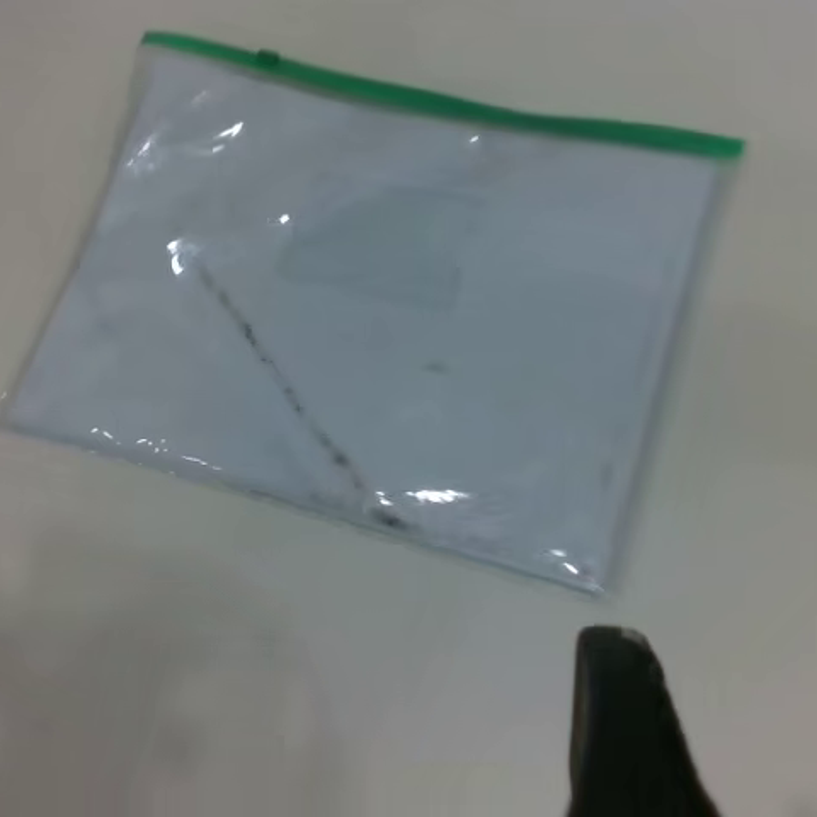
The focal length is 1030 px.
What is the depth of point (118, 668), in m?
0.461
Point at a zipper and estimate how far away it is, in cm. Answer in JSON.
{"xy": [438, 106], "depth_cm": 53.4}
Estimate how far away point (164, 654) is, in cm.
45.9
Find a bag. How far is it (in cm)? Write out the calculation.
Position in the image: (385, 307)
Opposite edges: (101, 207), (668, 368)
Span in the image = sqrt((668 - 101)**2 + (368 - 207)**2) = 589 px
Physical span ~ 30.5 cm
Depth = focal length * physical span / span in the image = 1030 * 30.5 / 589 = 53.3 cm
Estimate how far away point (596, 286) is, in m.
0.479
